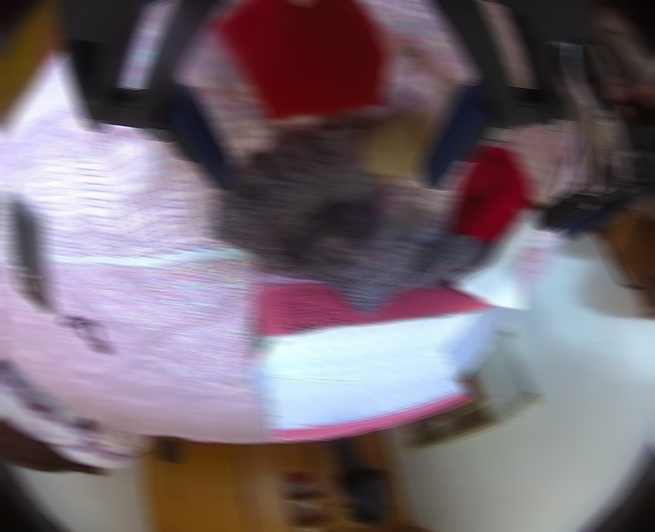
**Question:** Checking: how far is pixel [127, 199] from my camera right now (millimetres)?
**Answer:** About 121mm.

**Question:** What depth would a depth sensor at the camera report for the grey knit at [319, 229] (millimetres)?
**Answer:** About 154mm.

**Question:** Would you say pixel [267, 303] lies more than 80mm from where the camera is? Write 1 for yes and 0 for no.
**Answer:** 1

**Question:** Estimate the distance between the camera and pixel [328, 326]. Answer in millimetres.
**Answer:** About 173mm.

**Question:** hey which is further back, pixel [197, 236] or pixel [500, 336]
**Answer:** Pixel [500, 336].

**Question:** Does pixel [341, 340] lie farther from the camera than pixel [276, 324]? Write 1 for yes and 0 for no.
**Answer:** 1

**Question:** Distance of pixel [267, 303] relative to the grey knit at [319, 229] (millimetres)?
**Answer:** About 72mm.

